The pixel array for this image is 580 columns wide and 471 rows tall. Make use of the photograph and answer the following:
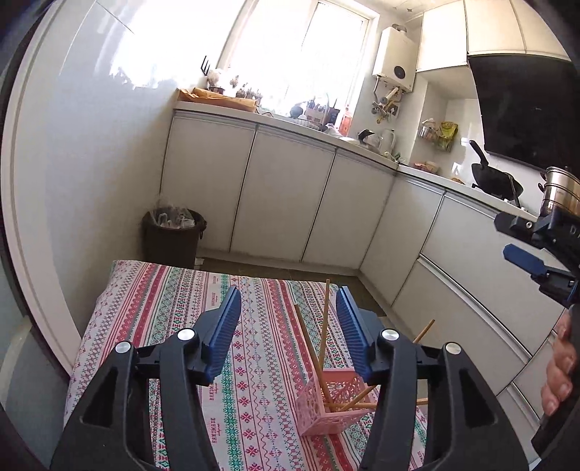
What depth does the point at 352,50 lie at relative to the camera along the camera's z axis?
50.98 inches

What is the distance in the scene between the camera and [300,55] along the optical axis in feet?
4.206

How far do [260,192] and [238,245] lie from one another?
292mm

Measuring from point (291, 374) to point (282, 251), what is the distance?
0.865 metres

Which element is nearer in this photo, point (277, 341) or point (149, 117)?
point (277, 341)

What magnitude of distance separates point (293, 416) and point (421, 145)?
5.499 feet

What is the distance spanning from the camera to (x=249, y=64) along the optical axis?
49.27 inches

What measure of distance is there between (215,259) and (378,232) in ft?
3.005

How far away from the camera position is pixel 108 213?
45.6 cm

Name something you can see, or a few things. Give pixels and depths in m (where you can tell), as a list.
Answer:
- dark bin [173, 234]: 0.751 m
- steel pot [560, 190]
- black wok [495, 179]

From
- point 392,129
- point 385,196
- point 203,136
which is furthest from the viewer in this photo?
point 392,129

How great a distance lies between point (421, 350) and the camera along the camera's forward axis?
0.068 meters

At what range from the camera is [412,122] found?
130.2 centimetres

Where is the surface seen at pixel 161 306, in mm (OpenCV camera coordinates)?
(-257, 139, 379)

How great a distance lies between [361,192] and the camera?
1.123 meters

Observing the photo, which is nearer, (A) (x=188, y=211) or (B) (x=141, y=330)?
(B) (x=141, y=330)

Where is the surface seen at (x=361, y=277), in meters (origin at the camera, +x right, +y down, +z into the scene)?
(0.440, 0.248, 1.315)

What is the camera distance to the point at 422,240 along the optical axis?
34.99 inches
